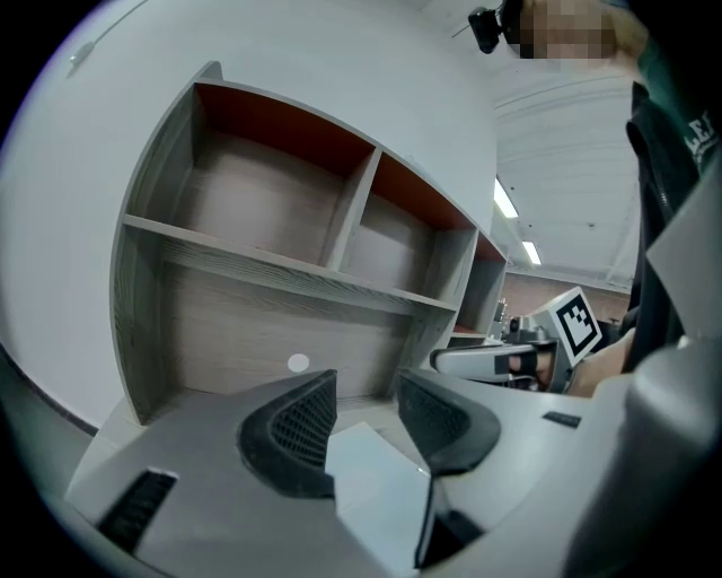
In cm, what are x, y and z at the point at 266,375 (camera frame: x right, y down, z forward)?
(-22.2, 19.8, 33.3)

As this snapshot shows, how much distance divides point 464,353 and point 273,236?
34.6 centimetres

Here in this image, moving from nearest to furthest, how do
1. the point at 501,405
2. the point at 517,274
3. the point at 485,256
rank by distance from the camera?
the point at 501,405
the point at 485,256
the point at 517,274

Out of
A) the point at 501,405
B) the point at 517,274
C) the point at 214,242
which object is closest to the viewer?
the point at 501,405

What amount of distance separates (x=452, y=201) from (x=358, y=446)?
1.690 feet

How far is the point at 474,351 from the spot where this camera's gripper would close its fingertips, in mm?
96

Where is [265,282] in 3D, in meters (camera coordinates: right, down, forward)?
(-0.185, -0.011, 0.294)

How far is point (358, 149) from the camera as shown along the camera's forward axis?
0.762 ft

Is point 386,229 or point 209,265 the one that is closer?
point 209,265

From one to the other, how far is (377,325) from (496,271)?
0.477 m

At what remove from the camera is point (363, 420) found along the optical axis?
372 mm

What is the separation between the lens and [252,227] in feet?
0.895

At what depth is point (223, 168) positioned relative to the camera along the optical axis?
8.77 inches

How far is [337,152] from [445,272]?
37.6 centimetres

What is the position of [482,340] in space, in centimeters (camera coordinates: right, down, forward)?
(41.4, 18.2, 51.6)

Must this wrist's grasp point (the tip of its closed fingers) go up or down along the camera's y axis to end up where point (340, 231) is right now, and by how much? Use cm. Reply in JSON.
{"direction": "up", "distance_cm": 14.4}

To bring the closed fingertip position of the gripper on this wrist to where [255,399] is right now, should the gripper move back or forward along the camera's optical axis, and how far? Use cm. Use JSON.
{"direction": "back", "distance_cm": 5.5}

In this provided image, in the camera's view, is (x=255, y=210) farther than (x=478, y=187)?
No

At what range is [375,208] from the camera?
15.00 inches

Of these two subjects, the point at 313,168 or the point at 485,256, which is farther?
the point at 485,256

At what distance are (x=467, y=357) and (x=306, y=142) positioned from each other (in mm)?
385

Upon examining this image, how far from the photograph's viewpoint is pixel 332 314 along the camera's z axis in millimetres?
382

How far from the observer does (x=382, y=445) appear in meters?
0.256

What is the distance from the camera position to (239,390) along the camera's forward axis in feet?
1.003

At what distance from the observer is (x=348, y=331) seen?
1.341 feet

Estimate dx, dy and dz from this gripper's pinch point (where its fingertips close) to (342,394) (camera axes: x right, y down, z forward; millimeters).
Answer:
(-70, 246, 325)

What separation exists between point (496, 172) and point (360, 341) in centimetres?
274.4
